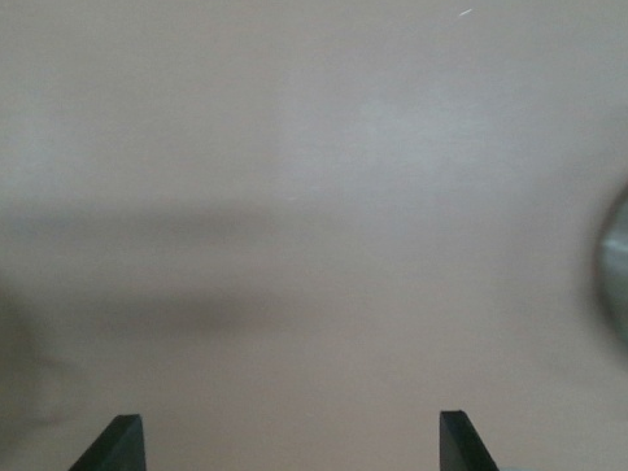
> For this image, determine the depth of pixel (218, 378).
19.5 inches.
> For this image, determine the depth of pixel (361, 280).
19.0 inches.
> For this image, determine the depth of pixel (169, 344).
19.3 inches.
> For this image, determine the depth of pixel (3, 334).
19.2 inches.
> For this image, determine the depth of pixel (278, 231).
18.8 inches.
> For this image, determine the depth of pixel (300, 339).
19.3 inches.
